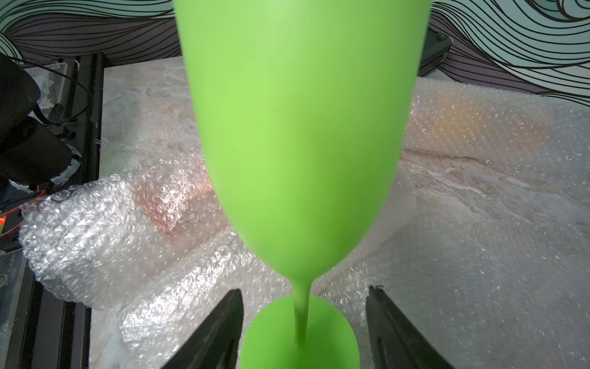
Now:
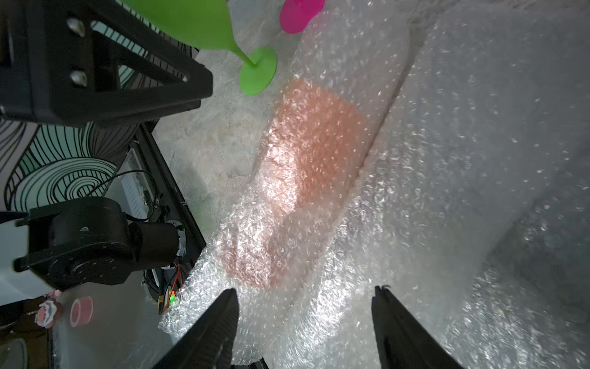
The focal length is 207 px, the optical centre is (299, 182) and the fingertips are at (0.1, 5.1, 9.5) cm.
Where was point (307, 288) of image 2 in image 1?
[202, 248]
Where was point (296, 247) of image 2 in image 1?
[212, 213]
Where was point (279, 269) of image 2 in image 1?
[188, 221]
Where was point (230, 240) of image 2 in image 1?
[161, 174]
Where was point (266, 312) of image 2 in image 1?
[150, 254]
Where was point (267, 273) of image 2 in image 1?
[177, 217]
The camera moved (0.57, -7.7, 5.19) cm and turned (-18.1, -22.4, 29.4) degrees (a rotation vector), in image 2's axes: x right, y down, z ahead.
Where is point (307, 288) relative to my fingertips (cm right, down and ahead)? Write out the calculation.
Same point in image 1: (202, 248)
Lens distortion: small
Corrected for the turn = (202, 248) rotated by (18.1, 22.4, -29.4) degrees = (312, 195)
Parallax in y = 195 - 288 = -93 px
Pixels from centre = 195 - 182 = 13 px
Depth = (focal length * move down - pixels from centre * move ahead) / parallax = (207 * (-7.7) - 13 * 5.19) / (-93) = (-1593.9 - 67.47) / (-93) = -1661.37 / (-93) = 17.9 cm
Right of the camera: about 0.7 cm
Down from the camera: about 8.4 cm
Offset = (right, down, depth) - fingertips = (0.7, 8.4, 17.9) - (0.1, 5.1, 9.5) = (0.6, 3.3, 8.4) cm
Is that point where the fingertips would close? no
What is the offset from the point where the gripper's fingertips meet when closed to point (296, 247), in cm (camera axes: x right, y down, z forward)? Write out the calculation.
Same point in image 1: (212, 213)
Lens distortion: small
Corrected for the turn = (212, 213) rotated by (18.1, 22.4, -29.4) degrees = (303, 165)
Parallax in y = 165 - 247 = -82 px
Pixels from centre = 165 - 182 = -17 px
Depth = (focal length * move down - pixels from centre * move ahead) / parallax = (207 * (-7.7) - (-17) * 5.19) / (-82) = (-1593.9 - (-88.23)) / (-82) = -1505.67 / (-82) = 18.4 cm
Right of the camera: about -0.3 cm
Down from the camera: about 5.4 cm
Offset = (right, down, depth) - fingertips = (-0.3, 5.4, 18.4) - (0.1, 5.1, 9.5) = (-0.4, 0.3, 8.9) cm
Is that point where the fingertips would close? no
